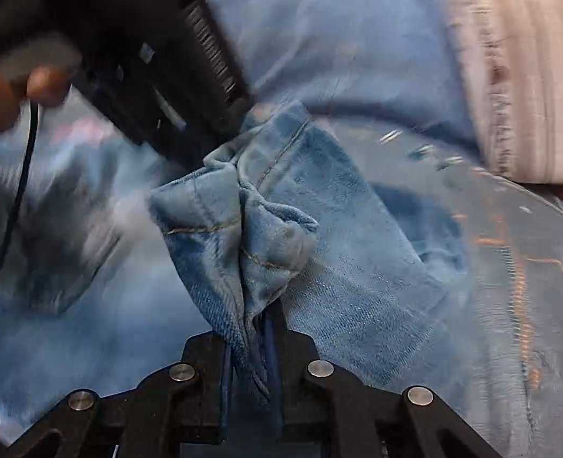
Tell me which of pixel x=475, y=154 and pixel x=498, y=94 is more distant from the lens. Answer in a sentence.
The more distant is pixel x=475, y=154.

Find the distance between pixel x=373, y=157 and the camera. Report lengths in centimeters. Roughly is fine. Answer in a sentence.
The depth is 37 centimeters.

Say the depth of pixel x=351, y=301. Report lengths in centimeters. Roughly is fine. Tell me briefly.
Depth: 13 centimeters.

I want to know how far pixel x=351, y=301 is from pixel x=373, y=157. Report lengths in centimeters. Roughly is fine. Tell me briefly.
Around 27 centimeters, point to point.

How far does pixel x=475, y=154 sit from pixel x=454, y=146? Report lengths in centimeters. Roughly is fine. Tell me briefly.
roughly 4 centimeters

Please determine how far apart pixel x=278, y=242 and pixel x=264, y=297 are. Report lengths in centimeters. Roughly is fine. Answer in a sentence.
I'd say 2 centimeters.

